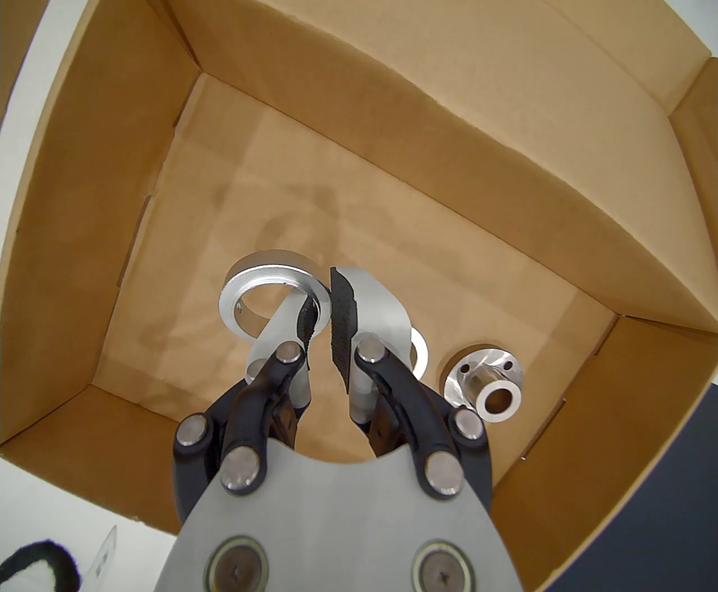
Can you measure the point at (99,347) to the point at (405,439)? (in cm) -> 19.2
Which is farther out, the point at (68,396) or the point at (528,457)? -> point at (528,457)
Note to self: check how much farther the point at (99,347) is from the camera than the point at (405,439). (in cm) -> 9.5
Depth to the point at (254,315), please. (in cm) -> 14.3
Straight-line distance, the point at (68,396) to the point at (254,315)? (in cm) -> 12.4
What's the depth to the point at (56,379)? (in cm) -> 13.8
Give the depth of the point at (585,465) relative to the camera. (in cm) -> 15.6
